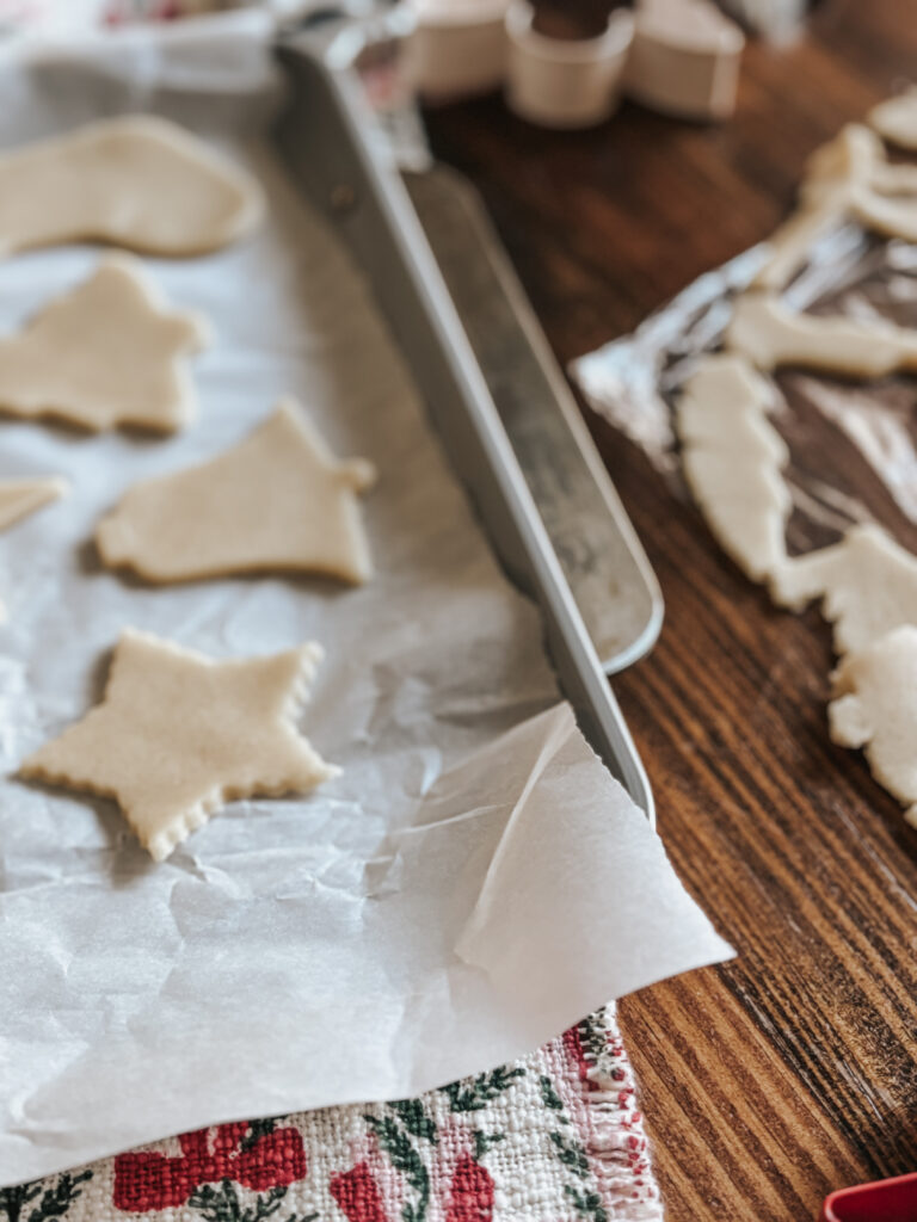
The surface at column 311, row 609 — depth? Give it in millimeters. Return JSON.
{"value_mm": 500}
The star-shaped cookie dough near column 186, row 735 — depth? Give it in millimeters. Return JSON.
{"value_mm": 463}
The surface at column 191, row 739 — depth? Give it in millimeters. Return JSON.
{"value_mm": 462}
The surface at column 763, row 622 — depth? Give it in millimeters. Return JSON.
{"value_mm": 501}
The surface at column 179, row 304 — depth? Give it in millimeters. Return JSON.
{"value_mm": 578}
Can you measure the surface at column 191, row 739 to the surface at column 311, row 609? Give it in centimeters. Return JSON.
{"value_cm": 5.6}
